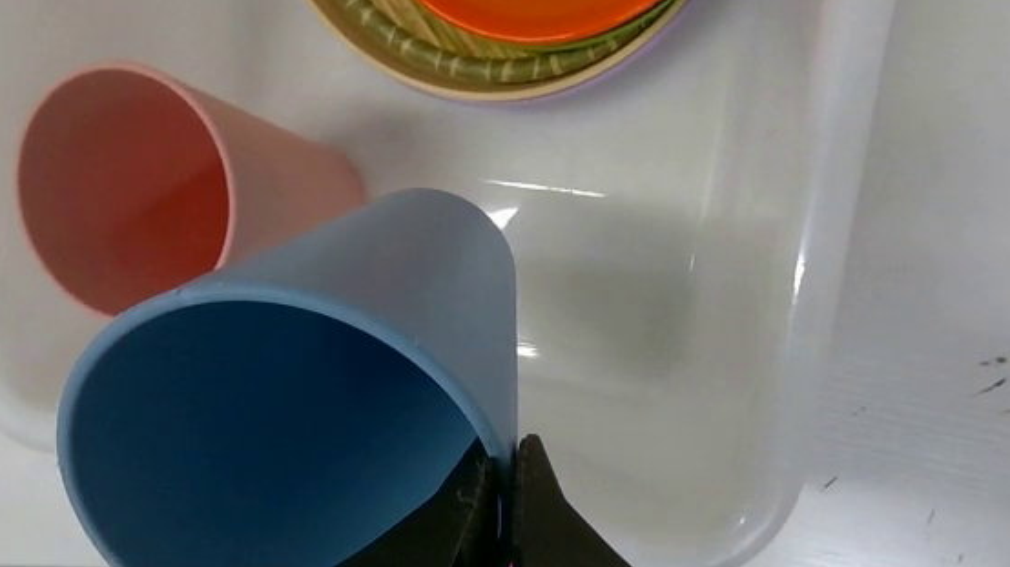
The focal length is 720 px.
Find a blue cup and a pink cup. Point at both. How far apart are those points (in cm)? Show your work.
Blue cup: pixel (263, 416), depth ≈ 18.4 cm
Pink cup: pixel (154, 185), depth ≈ 29.1 cm
Gap in the image plane ≈ 12.2 cm
Depth gap = 29.1 − 18.4 = 10.7 cm
Straight-line distance = √(gap in the image plane² + depth gap²) = √(12.2² + 10.7²) = 16.2 cm
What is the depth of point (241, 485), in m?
0.17
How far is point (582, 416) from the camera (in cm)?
35.3
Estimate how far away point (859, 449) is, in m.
0.33
